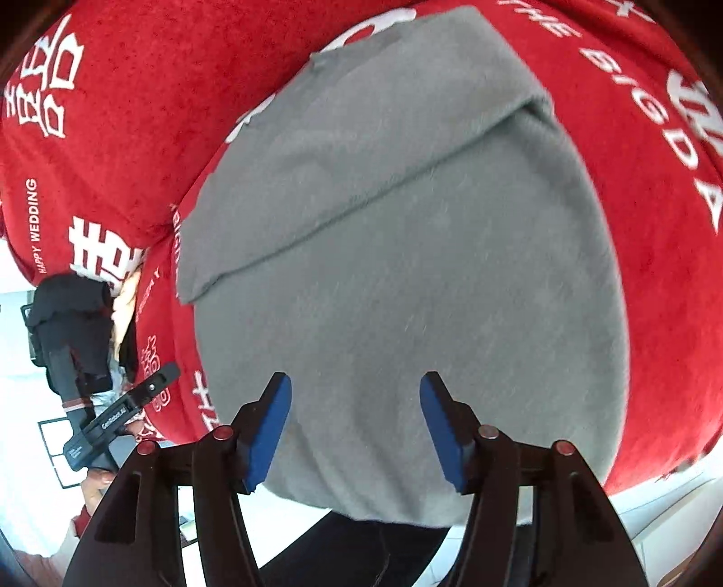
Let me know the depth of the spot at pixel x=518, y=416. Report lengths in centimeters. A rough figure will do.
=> 13 cm
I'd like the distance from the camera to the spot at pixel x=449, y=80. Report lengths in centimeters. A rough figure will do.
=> 14 cm
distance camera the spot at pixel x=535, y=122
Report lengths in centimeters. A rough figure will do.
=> 11 cm
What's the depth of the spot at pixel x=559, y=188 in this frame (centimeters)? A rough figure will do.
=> 11 cm
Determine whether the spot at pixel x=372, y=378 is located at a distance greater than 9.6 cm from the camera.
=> yes
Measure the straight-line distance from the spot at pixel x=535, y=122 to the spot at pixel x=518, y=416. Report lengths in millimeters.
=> 170 mm
